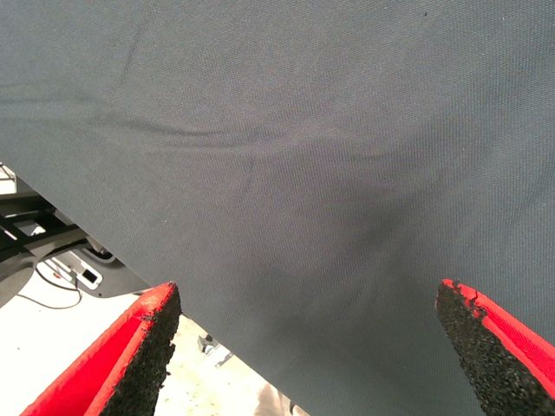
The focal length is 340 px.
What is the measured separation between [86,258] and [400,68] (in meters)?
0.950

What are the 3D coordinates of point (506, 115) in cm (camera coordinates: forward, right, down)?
(14.3, 9.7, -4.3)

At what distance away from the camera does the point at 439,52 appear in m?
0.139

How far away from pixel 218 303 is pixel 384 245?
0.098 metres

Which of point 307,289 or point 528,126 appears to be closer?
point 528,126

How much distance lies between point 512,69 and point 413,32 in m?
0.044

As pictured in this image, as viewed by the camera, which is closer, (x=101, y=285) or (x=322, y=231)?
(x=322, y=231)

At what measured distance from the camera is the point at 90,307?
1532 millimetres

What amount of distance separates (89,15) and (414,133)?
0.159 meters

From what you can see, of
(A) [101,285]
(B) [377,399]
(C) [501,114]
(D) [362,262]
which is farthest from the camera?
(A) [101,285]

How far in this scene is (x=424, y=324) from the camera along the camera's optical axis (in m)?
0.177

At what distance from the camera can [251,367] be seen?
203mm

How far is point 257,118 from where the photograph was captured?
0.157 m

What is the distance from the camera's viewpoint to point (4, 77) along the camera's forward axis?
0.167 metres

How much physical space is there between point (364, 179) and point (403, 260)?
4.6cm

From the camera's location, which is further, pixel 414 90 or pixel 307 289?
pixel 307 289

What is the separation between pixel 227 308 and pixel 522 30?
19.0cm

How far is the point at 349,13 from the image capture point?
5.46 inches

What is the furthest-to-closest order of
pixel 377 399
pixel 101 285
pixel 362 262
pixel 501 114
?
pixel 101 285 → pixel 377 399 → pixel 362 262 → pixel 501 114

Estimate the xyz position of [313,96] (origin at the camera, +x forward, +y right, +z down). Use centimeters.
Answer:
(15.1, 1.4, -5.3)

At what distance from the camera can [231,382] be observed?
152.3cm

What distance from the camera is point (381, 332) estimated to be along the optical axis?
0.182 m

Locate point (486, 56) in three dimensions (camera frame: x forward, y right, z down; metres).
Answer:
(0.137, 0.085, -0.065)
